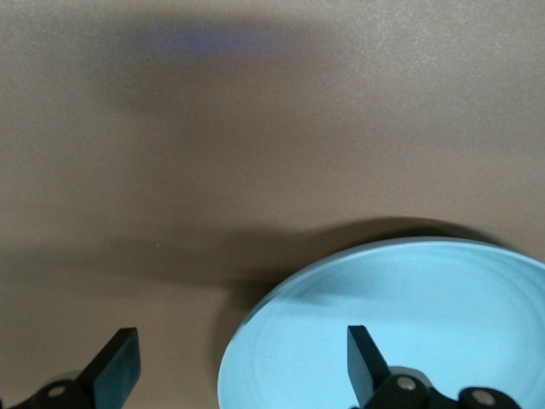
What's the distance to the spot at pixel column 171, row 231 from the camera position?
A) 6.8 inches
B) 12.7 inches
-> A
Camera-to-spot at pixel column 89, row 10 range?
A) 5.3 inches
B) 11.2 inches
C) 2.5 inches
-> A
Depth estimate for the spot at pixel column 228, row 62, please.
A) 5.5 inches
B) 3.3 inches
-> A
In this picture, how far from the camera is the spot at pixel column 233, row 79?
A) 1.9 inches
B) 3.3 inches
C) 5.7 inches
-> C
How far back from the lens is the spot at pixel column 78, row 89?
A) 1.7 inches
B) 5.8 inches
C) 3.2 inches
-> B
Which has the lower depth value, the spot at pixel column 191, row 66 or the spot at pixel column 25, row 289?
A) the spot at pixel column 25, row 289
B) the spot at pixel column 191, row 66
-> B
